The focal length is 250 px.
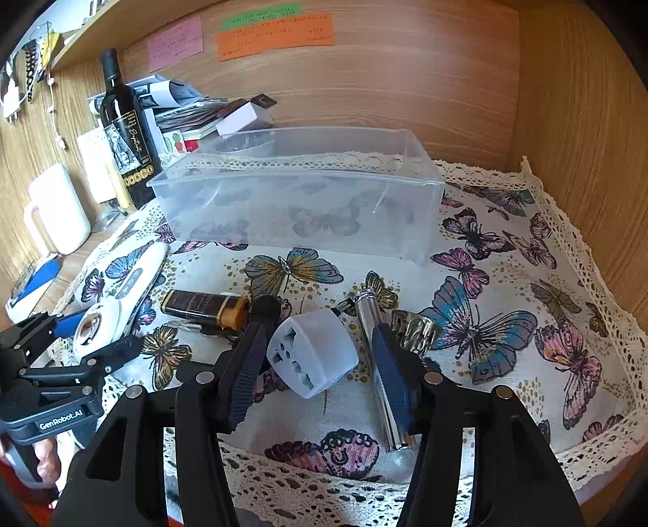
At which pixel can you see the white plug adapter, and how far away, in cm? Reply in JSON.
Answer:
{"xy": [314, 353], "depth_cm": 10.7}

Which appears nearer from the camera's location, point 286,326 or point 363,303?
point 286,326

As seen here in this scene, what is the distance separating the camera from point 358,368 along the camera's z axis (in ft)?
0.450

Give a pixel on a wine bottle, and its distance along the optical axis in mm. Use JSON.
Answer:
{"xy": [124, 138], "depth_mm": 244}

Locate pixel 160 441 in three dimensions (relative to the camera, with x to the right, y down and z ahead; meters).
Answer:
(-0.050, 0.055, 0.054)

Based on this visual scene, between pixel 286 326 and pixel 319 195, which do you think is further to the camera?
pixel 319 195

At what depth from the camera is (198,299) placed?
0.164 m

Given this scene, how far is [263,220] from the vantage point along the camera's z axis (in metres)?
0.201

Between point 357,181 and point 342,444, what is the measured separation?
15.8 cm

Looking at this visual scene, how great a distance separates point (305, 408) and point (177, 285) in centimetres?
15.0

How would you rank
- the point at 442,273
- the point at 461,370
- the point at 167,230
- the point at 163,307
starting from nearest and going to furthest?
the point at 461,370 → the point at 163,307 → the point at 442,273 → the point at 167,230

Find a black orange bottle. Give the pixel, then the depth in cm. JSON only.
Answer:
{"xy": [207, 308], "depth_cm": 15.6}

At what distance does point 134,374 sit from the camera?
0.432 feet

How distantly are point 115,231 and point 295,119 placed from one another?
0.357 meters

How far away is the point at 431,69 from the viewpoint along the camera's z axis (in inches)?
10.44

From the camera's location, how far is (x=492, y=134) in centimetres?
30.4

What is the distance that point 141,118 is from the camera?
25.9cm

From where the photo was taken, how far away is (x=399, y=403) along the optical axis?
2.85 inches

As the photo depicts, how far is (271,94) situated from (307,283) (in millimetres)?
360

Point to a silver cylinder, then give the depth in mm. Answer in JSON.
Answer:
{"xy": [368, 318], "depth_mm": 151}

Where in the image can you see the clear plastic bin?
[300,199]

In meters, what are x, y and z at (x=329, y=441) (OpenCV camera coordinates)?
(0.006, 0.088, 0.107)
